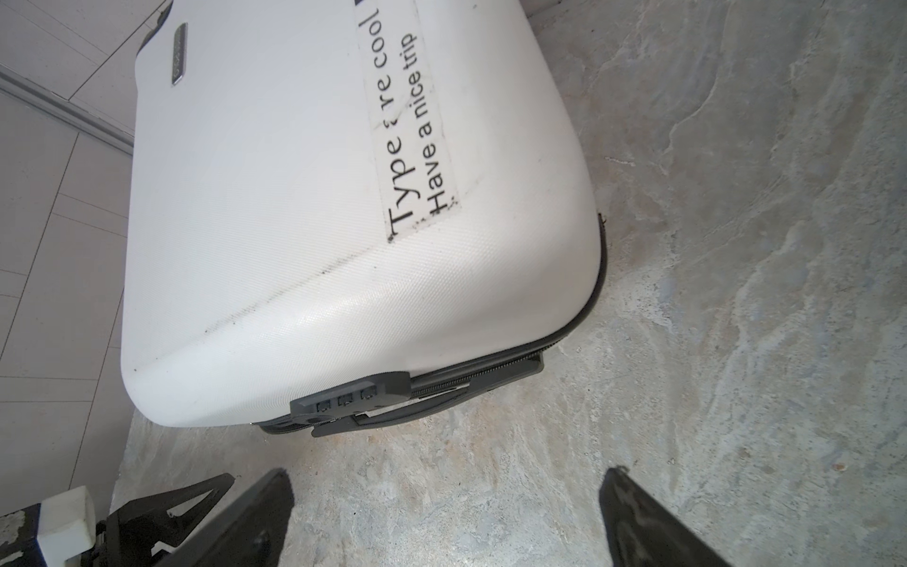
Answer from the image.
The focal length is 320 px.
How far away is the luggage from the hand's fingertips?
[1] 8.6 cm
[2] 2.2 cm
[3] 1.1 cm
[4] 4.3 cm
1
